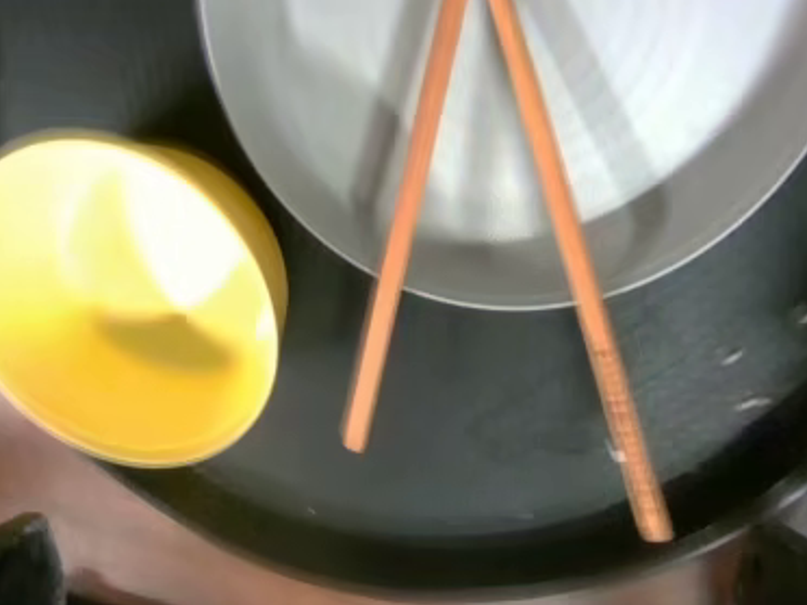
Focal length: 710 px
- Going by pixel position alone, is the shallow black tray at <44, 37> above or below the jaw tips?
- above
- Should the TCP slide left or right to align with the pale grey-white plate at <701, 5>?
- right
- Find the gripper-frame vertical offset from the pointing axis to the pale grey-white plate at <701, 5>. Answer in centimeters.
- up: 6 cm
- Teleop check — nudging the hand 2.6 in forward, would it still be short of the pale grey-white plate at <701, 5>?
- yes
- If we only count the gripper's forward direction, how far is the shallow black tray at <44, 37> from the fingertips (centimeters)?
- about 19 cm
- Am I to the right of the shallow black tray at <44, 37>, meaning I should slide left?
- yes
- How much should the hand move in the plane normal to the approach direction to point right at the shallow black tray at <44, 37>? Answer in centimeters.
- left: 12 cm, up: 5 cm
